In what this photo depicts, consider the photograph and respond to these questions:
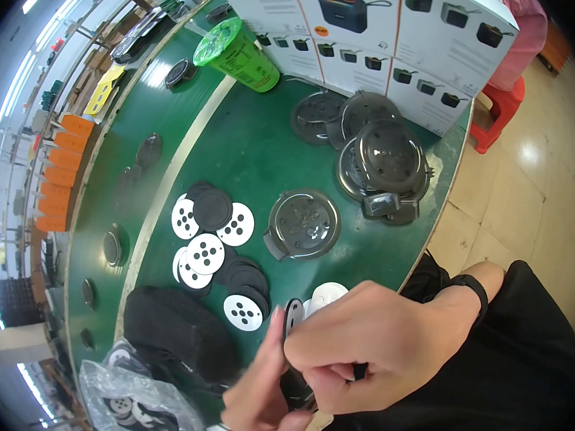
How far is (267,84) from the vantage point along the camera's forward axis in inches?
12.01

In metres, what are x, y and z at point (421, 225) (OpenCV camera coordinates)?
(0.174, 0.012, 0.249)

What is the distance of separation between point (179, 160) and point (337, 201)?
28.6cm

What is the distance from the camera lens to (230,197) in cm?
32.1

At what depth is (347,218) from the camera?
0.908 feet

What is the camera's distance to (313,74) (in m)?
0.29

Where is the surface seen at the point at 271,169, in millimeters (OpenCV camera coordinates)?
(-24, -67, 314)

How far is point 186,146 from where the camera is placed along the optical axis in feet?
1.18

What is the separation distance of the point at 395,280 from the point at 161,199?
409 millimetres

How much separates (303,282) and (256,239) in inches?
3.45

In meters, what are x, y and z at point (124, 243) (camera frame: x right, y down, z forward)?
(-0.365, 0.060, 0.391)

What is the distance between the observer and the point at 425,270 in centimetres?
36.7

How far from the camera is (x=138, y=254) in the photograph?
372 mm

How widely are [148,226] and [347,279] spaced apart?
36.8 cm

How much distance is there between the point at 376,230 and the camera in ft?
0.87

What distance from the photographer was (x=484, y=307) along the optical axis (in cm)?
13.0

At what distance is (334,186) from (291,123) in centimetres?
11.4

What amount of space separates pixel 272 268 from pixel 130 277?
0.33 meters
